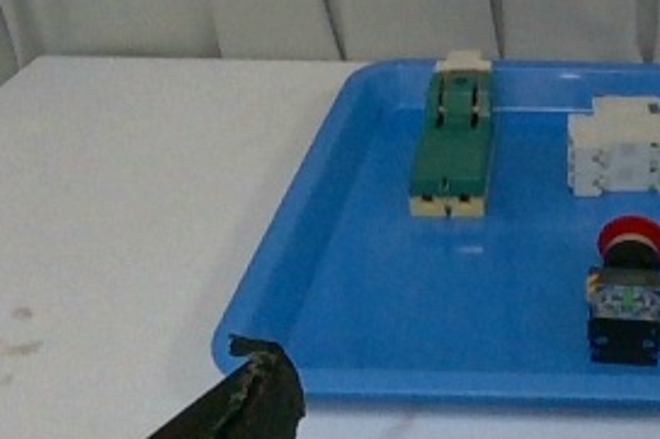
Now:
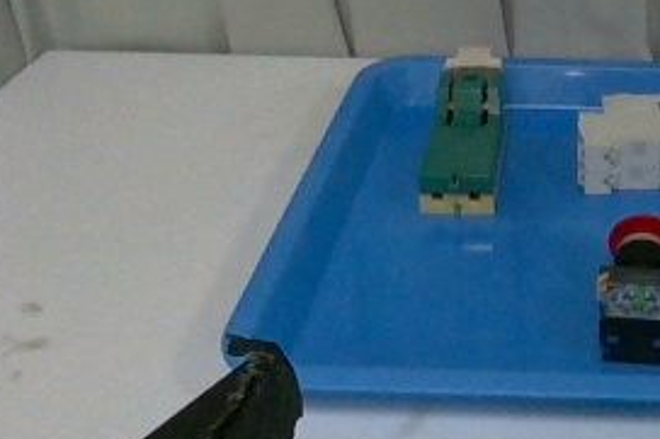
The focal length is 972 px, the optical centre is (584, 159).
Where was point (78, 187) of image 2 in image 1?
[70, 193]
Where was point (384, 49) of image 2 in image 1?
[375, 53]
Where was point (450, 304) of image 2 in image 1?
[440, 306]
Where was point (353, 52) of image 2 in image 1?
[344, 56]
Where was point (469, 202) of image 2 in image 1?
[459, 204]
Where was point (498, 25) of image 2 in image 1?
[489, 29]
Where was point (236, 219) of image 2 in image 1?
[227, 224]
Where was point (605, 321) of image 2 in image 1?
[594, 322]
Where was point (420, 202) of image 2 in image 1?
[411, 205]
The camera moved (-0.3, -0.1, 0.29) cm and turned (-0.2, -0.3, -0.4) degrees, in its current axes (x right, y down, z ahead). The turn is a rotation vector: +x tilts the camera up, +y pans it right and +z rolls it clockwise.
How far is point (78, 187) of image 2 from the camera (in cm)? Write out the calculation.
Same point in image 1: (70, 193)
Lens distortion: small
Without the rotation = (70, 193) rotated by (0.2, 0.3, 0.4) degrees = (76, 186)
Disparity in x = 76 - 78 = -2 px, too small to triangulate
Depth ~ 59.5 cm
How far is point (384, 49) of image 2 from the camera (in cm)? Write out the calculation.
Same point in image 1: (375, 53)
Lens distortion: small
Without the rotation = (375, 53) rotated by (0.2, 0.3, 0.4) degrees = (381, 48)
Disparity in x = 381 - 384 = -3 px, too small to triangulate
Depth ~ 74.3 cm
